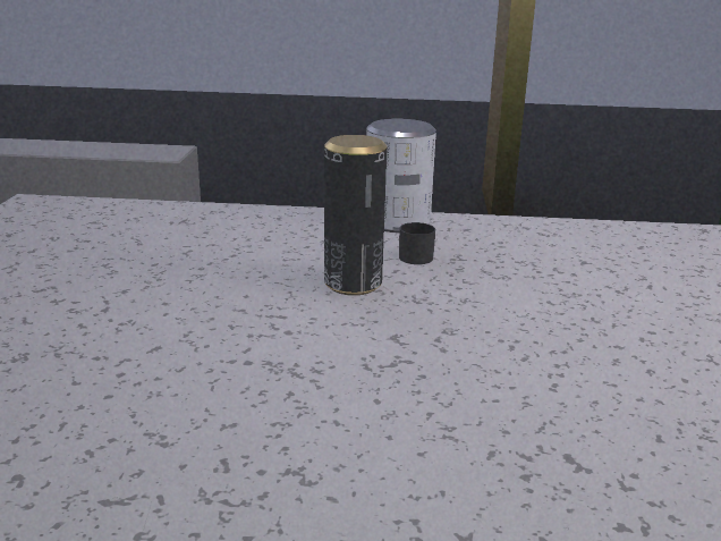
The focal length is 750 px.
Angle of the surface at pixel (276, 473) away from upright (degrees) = 90°
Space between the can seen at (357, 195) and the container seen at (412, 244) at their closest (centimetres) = 5 centimetres
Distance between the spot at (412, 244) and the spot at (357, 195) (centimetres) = 12 centimetres
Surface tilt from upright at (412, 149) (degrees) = 0°
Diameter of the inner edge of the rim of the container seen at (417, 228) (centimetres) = 3 centimetres
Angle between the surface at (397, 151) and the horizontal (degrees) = 90°
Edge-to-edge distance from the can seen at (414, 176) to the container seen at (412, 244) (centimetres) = 5 centimetres
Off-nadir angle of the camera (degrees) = 66°
